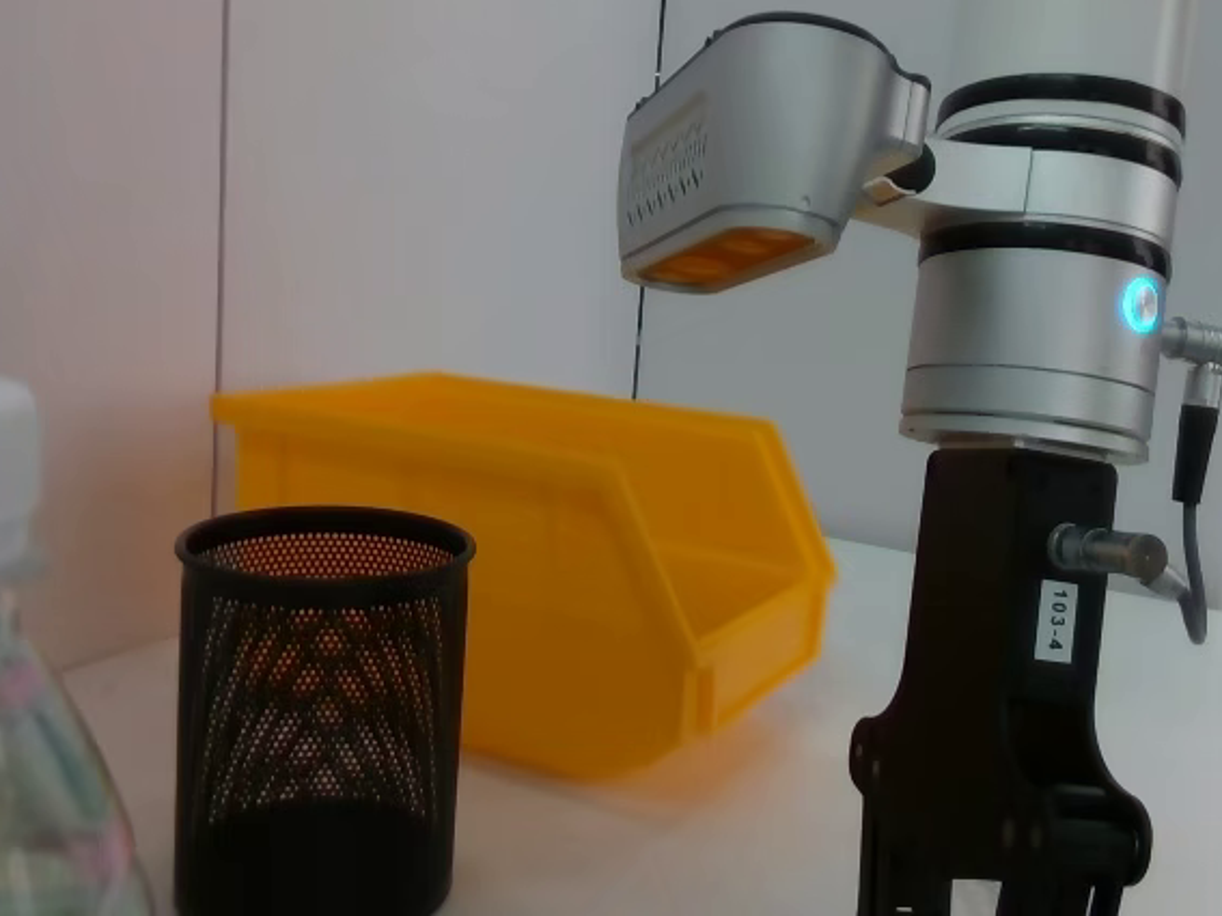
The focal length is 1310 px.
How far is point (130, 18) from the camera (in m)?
0.528
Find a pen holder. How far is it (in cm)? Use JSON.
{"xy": [320, 710], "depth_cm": 34.5}
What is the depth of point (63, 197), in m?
0.513
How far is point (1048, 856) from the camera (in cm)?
27.5
